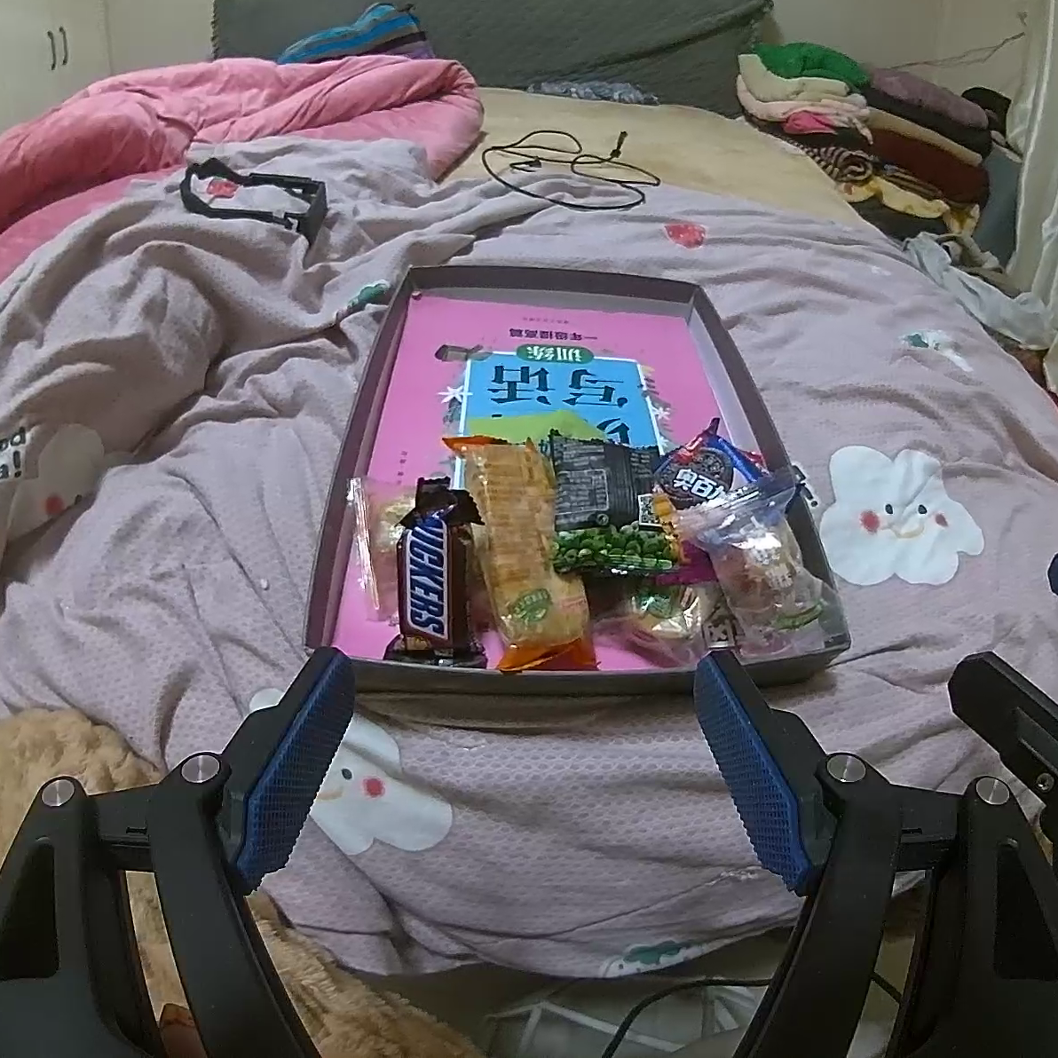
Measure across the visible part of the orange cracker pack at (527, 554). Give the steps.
Real span ~ 8.5 cm
Edge pixels: (507, 443), (545, 653)
Span in pixels = sqrt((545 - 507)**2 + (653 - 443)**2) = 213 px
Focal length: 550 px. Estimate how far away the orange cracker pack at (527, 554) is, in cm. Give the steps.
Depth = focal length * real span / span in pixels = 550 * 8.5 / 213 = 21.9 cm
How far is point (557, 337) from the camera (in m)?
0.368
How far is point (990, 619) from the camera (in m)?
0.235
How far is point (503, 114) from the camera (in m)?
1.081
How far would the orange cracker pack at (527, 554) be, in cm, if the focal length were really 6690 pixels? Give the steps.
Depth = focal length * real span / span in pixels = 6690 * 8.5 / 213 = 267.0 cm
